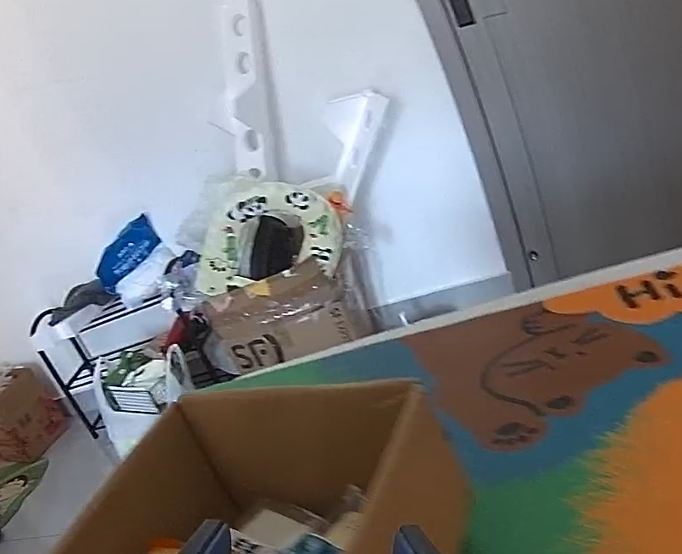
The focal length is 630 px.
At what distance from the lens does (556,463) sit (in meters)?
0.34

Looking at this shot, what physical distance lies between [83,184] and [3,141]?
35.3 cm

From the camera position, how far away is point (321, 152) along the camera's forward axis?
1883 mm

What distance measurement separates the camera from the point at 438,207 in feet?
6.30

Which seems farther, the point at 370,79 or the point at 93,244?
the point at 93,244

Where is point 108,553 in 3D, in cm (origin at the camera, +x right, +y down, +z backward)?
(-11.6, 13.5, -28.0)

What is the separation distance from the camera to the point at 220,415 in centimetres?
34.0

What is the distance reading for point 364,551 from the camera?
0.678 ft

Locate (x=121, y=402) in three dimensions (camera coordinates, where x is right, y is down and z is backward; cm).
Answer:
(-65.3, 36.2, -178.5)

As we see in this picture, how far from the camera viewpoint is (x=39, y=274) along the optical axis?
2.18m

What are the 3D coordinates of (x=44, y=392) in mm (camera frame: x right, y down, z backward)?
(-1197, 436, -2336)

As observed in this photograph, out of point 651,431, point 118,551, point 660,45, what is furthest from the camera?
point 660,45

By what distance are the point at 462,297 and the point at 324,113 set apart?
0.72 m

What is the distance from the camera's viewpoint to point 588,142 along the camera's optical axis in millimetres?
1780

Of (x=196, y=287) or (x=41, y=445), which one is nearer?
(x=196, y=287)

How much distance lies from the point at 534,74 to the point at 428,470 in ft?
5.56

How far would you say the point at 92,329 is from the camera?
219.4 cm

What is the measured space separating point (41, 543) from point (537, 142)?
1959 mm

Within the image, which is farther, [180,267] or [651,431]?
[180,267]

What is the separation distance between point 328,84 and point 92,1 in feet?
2.59

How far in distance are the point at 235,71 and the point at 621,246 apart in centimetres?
128.6

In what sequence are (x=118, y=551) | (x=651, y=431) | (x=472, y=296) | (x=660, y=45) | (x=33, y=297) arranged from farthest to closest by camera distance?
(x=33, y=297) → (x=472, y=296) → (x=660, y=45) → (x=651, y=431) → (x=118, y=551)

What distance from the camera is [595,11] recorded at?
1.62 metres
